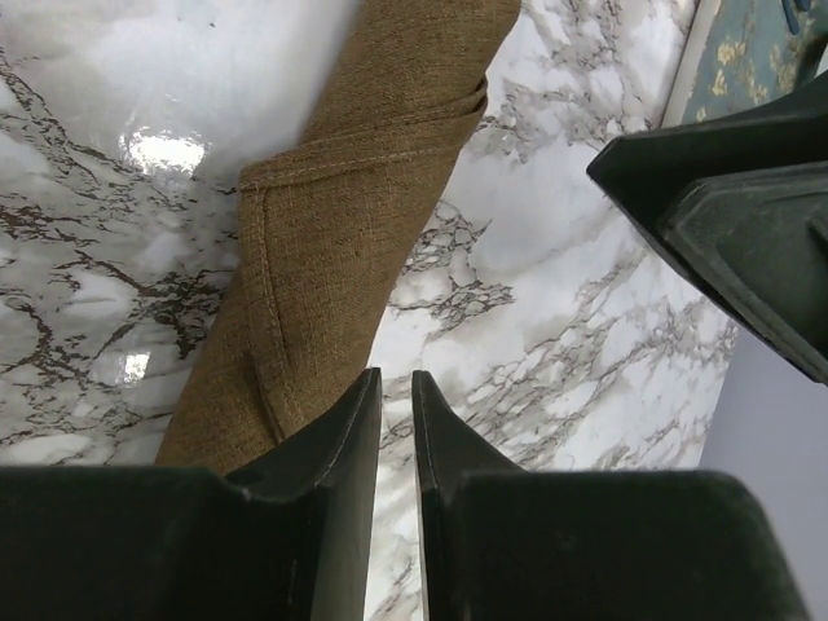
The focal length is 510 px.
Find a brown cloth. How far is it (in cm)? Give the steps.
Location: (334, 212)
Endpoints: (241, 186), (403, 262)
Span in pixels = √((403 - 241)² + (262 - 186)²) = 179 px
Actual span ≈ 5.9 cm
Depth = focal length × actual span / span in pixels = 510 × 5.9 / 179 = 16.8 cm
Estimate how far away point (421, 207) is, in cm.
17.3
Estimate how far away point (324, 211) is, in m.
0.16
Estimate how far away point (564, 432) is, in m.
0.41
